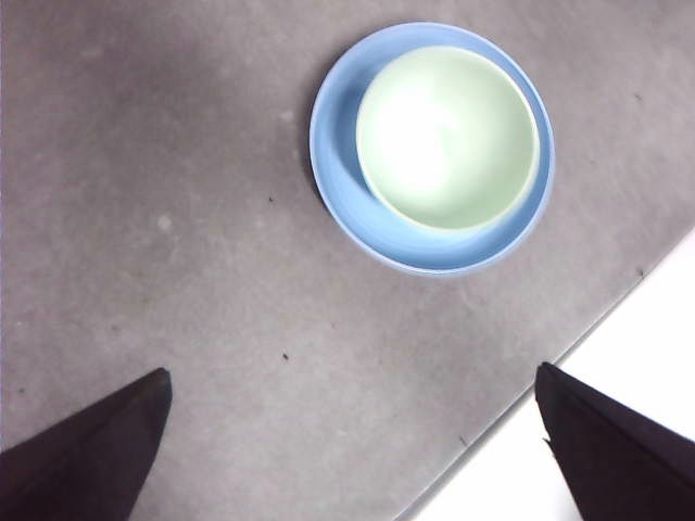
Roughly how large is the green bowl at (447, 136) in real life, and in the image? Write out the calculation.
Physical size: about 13.2 cm
Edges: (447, 47), (447, 229)
Size in pixels = 229 - 47 = 182 px
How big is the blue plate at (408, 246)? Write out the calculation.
Physical size: about 20.1 cm
Edges: (374, 34), (488, 262)
Size in pixels = sqrt((488 - 374)^2 + (262 - 34)^2) = 255 px
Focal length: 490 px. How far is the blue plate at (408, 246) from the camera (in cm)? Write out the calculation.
Depth = focal length * physical size / size in pixels = 490 * 20.1 / 255 = 38.6 cm
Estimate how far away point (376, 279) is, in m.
0.399
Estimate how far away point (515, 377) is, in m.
0.415
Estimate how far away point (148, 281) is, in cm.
36.7
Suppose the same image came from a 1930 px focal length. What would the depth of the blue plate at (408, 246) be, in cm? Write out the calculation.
Depth = focal length * physical size / size in pixels = 1930 * 20.1 / 255 = 152.1 cm
